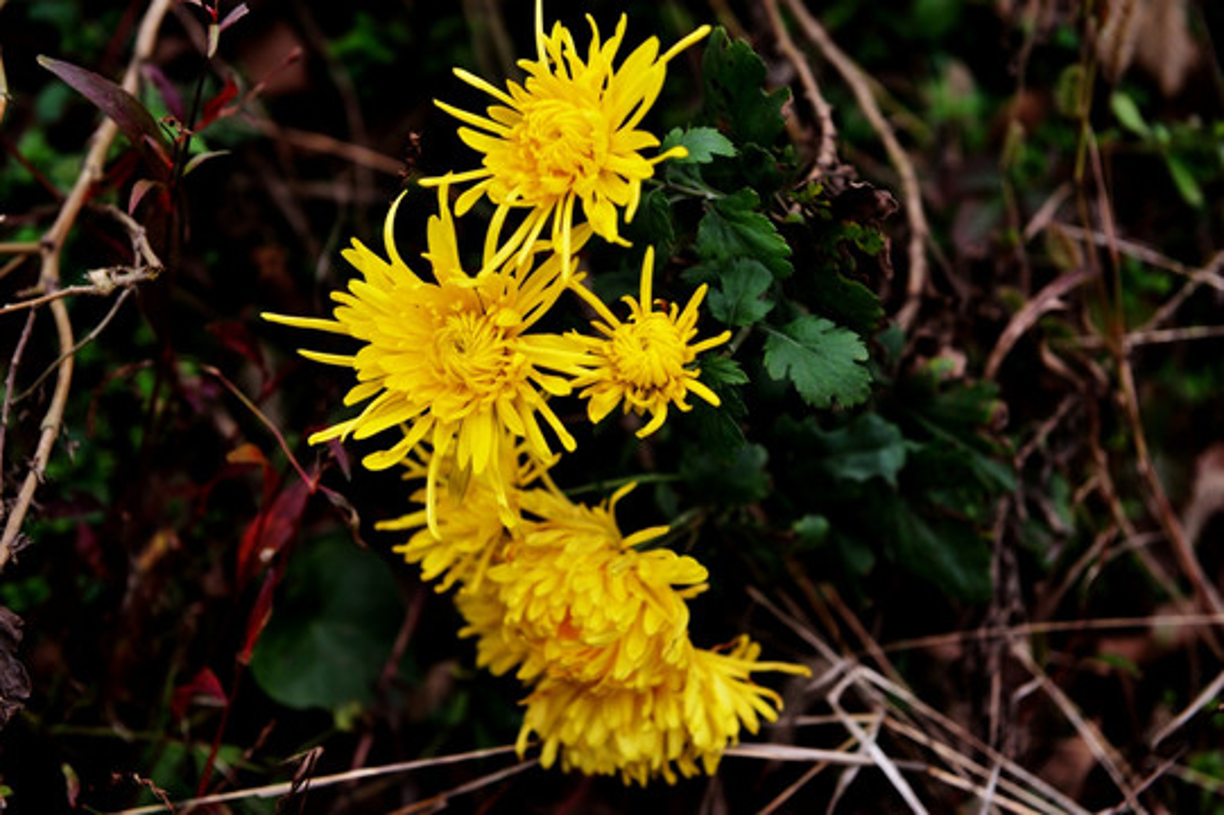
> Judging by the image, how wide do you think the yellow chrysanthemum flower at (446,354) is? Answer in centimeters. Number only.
7.0
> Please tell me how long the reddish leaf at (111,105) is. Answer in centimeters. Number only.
3.5
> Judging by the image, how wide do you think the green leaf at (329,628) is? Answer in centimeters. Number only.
3.6
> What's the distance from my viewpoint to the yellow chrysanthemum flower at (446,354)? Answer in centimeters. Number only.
31.7
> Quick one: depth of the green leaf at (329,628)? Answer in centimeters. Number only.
43.6
